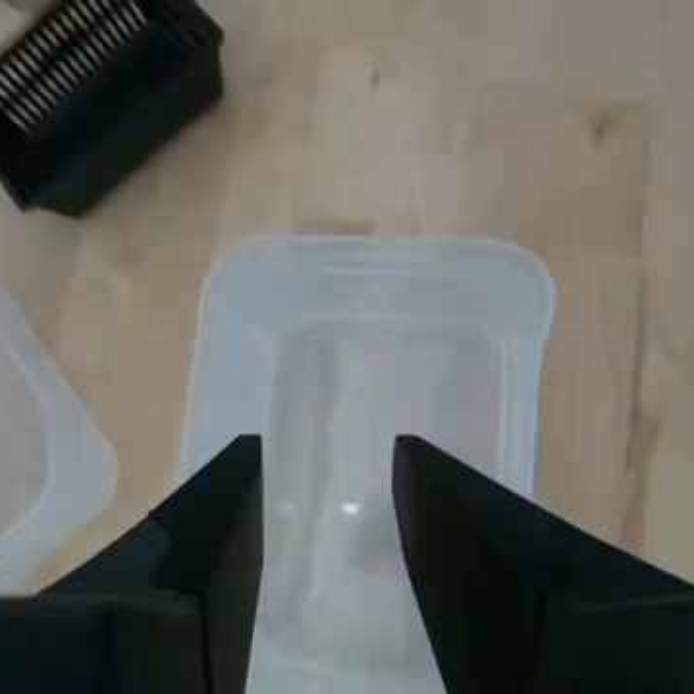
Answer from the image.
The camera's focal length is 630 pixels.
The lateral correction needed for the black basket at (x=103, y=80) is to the left.
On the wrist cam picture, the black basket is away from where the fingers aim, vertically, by 9 centimetres up.
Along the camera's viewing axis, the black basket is 42 centimetres out.
